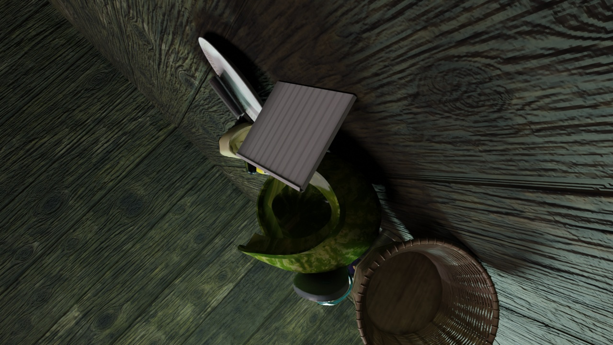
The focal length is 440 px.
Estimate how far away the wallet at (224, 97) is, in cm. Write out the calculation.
Endpoints: (211, 77), (241, 117)
Real size ≈ 10.9 cm
Size in the image = √((241 − 211)² + (117 − 77)²) = 50 px
Distance from the camera = focal length × real size ÷ size in the image = 440 × 10.9 ÷ 50 = 95.9 cm
